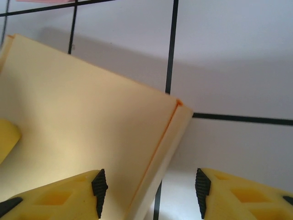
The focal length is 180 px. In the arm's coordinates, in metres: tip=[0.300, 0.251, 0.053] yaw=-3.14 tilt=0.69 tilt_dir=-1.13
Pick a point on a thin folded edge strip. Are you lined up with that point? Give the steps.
Thin folded edge strip: pixel (170, 137)
Where the gripper would land if lowered vertically: (154, 176)
Error right in the image ≈ 0.009 m
Error up in the image ≈ 0.021 m
Image right, in the arm's axes = (cos(yaw), sin(yaw)) = (cos(-3.14), sin(-3.14)) = (-1.000, -0.002)
Image up, in the arm's axes = (-sin(yaw), cos(yaw)) = (0.002, -1.000)
Move = error right × image right + error up × image up = 0.009 × (-1.000, -0.002) + 0.021 × (0.002, -1.000) = (-0.009, -0.021) m
Target = tip + move = (0.300, 0.251) + (-0.009, -0.021) = (0.291, 0.230) m
Length of the move = √((-0.009)² + (-0.021)²) = 0.023 m
Lined up (within 0.02 m)? 0.023 ≥ 0.02, so no
